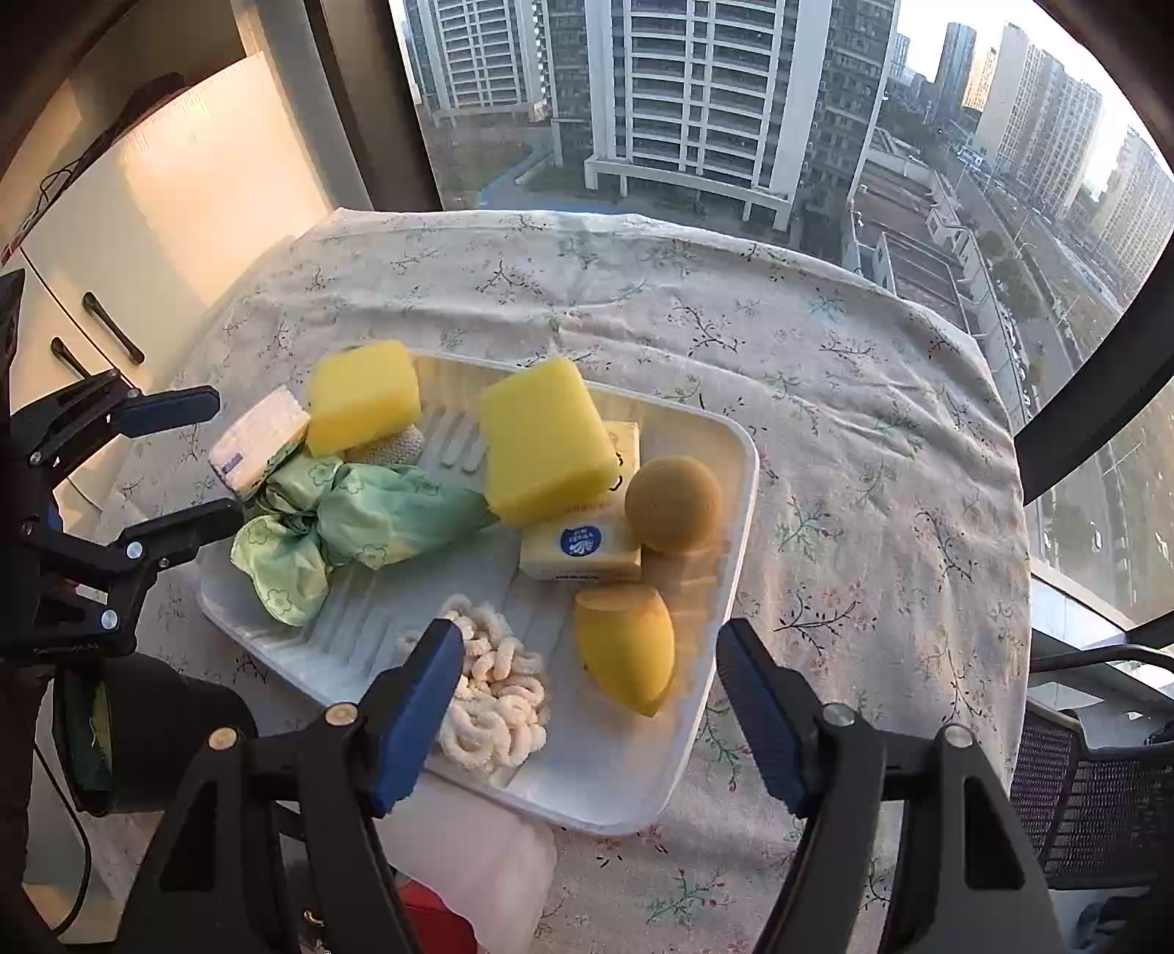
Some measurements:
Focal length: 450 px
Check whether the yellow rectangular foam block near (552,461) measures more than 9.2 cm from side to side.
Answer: no
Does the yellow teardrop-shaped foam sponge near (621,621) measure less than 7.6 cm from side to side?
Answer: yes
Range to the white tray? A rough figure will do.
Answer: about 18 cm
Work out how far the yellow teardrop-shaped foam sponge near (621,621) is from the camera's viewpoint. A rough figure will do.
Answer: about 17 cm
